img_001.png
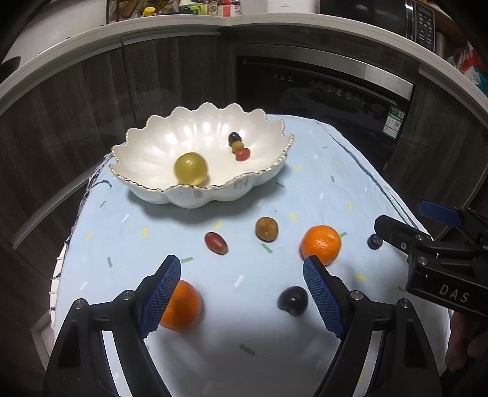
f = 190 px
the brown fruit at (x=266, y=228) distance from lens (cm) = 20
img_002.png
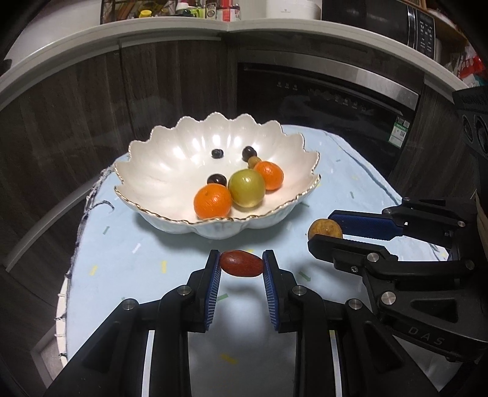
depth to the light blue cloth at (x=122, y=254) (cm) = 19
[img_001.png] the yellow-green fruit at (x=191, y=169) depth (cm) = 24
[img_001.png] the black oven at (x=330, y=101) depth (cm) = 44
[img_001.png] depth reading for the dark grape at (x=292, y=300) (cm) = 15
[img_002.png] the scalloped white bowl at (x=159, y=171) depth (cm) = 28
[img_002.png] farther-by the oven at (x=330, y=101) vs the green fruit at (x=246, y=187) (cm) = 21
